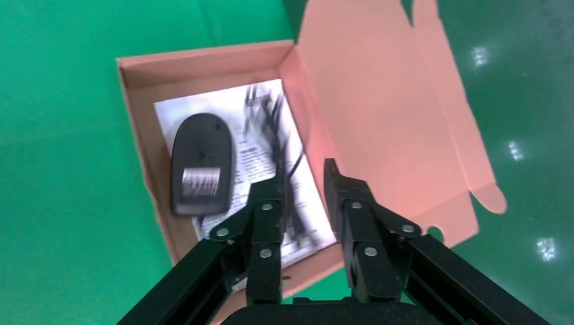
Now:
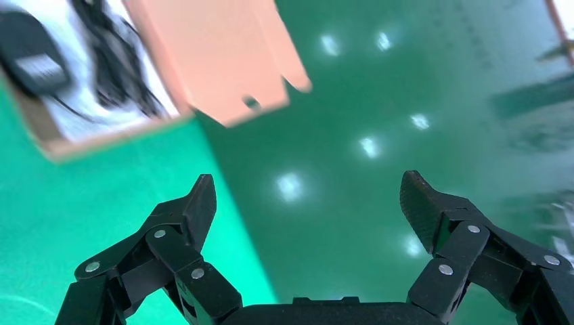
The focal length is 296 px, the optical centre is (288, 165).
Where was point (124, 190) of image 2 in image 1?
out of view
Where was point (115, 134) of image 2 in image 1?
hidden
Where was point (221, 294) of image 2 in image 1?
on the gripper
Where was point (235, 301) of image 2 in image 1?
on the gripper
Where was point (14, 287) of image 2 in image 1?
out of view
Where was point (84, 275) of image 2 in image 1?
on the gripper
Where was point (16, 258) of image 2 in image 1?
out of view
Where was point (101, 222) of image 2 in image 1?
out of view
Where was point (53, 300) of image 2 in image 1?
out of view
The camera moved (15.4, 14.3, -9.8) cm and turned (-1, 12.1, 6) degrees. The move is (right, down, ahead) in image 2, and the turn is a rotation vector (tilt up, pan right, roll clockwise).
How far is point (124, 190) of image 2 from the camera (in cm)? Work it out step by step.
In image 1: out of view, so can't triangulate
Depth ~ 40.5 cm
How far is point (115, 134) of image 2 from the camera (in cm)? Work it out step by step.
In image 1: hidden, so can't triangulate
Depth ~ 41.2 cm
